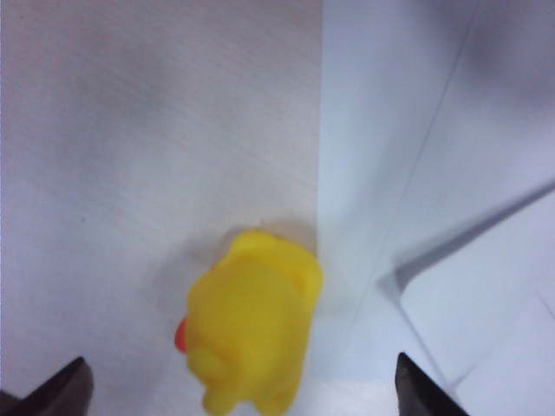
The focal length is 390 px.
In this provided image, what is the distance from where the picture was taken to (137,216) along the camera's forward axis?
5.67 inches

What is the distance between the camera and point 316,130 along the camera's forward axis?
0.438 feet

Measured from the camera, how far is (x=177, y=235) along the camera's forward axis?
5.69 inches

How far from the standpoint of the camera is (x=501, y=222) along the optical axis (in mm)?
135

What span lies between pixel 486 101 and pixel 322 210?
0.064 meters

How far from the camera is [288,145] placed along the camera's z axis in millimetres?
135

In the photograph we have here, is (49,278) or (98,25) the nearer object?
(98,25)

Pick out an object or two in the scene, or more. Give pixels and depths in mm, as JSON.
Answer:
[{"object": "duck", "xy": [251, 333], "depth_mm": 98}]

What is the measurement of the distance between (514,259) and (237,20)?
0.406 feet

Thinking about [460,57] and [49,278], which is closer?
[460,57]

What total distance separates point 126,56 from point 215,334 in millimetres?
96

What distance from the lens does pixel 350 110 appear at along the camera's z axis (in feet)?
0.432

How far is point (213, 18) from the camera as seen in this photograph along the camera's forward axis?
12.9cm

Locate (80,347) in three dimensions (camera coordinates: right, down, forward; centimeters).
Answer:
(-8.0, 5.6, 15.7)

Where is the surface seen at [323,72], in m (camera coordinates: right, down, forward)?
(0.013, -0.044, 0.130)

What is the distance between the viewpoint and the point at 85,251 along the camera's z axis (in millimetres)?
148

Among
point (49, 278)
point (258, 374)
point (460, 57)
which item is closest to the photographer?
point (258, 374)

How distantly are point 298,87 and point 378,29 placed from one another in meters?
0.031
